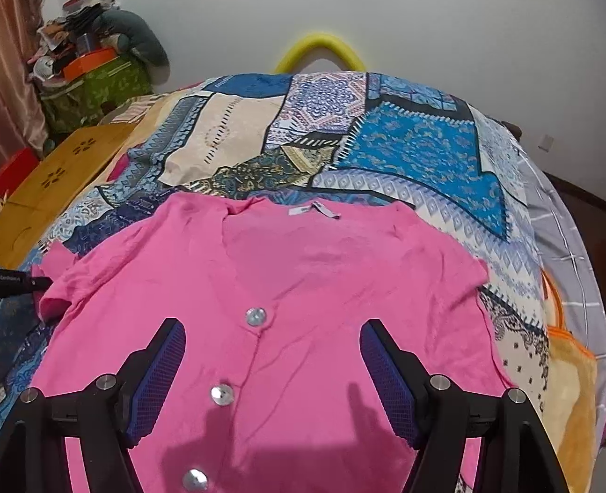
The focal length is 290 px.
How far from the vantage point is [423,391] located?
0.072 metres

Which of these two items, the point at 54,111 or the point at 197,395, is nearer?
the point at 197,395

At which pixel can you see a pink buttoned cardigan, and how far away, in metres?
(308, 298), 0.211 metres

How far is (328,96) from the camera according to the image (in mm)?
516

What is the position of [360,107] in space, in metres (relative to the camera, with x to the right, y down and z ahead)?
(0.116, -0.266, 0.506)

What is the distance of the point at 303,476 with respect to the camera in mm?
136

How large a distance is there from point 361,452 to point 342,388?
0.048 metres

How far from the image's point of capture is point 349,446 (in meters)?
0.153

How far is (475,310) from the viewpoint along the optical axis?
22.4 centimetres

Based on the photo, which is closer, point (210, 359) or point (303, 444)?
point (303, 444)

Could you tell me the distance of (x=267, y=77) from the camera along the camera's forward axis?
2.076 feet

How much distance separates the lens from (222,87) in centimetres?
59.7

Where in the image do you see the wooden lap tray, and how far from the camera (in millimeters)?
(60, 195), 471 millimeters

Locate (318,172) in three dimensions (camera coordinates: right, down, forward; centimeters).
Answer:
(2.1, -9.4, 36.1)

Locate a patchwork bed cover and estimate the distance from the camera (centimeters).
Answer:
(420, 153), 40.8 centimeters

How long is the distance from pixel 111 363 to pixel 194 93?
60.6cm

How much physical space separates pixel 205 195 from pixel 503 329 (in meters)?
0.361

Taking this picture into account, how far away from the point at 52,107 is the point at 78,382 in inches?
68.70

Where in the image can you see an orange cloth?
(570, 392)

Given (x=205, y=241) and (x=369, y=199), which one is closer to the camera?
(x=205, y=241)

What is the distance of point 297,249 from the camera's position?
242 mm
